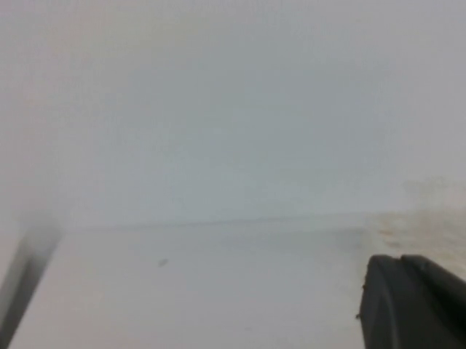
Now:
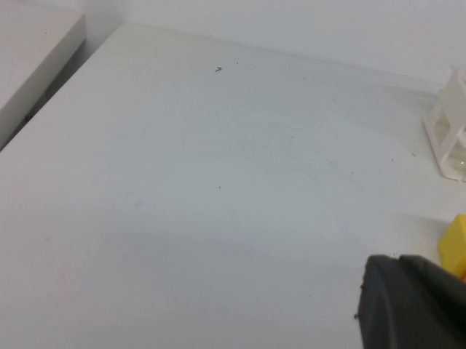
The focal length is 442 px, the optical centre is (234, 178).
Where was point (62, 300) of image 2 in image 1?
out of view
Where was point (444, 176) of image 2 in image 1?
hidden
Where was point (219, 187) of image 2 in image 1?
out of view
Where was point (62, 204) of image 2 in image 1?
out of view
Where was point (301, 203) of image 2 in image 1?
out of view
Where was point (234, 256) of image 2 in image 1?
out of view
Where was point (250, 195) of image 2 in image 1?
out of view
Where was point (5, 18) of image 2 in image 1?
out of view
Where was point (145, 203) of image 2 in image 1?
out of view
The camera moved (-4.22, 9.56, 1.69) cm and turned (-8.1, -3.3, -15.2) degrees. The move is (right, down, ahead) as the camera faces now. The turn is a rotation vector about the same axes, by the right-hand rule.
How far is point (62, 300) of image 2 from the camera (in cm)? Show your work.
In image 1: out of view, so can't triangulate
Depth ≈ 25.5 cm
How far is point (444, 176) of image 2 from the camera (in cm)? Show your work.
In image 1: hidden, so can't triangulate
Depth ≈ 38.2 cm
